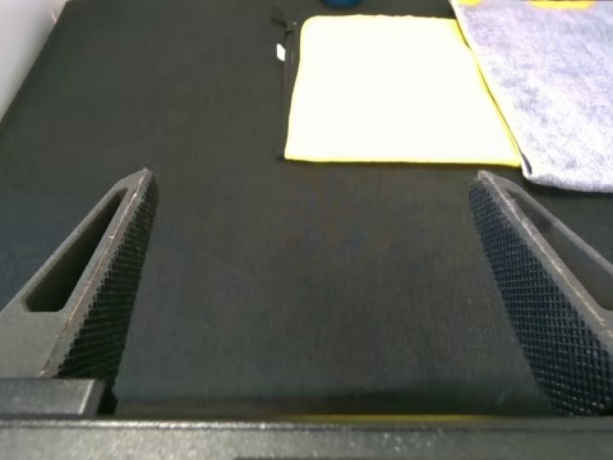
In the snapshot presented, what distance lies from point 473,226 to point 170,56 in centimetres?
40.8

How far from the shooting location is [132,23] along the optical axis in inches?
21.81

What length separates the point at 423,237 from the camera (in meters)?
0.370

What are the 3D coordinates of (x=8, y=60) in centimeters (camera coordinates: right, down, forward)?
(-34.6, -19.7, 44.9)

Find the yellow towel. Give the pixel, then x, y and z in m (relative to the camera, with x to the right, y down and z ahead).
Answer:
[392, 90], at (0.098, -0.160, 0.479)

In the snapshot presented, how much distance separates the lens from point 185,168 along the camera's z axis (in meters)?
0.404

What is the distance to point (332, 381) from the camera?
0.283m

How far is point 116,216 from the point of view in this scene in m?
0.098

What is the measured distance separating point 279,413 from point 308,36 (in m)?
0.458

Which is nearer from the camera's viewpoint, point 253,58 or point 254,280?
point 254,280

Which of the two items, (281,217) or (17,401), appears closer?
(17,401)

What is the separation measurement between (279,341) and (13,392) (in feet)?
0.810

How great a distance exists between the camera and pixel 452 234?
373 millimetres

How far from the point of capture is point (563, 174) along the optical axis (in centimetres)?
40.8

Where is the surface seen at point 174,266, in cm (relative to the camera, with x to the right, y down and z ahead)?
(-10.9, 3.0, 33.2)

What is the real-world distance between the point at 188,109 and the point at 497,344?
377 millimetres

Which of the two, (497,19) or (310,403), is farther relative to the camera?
(497,19)

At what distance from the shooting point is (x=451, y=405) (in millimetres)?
278
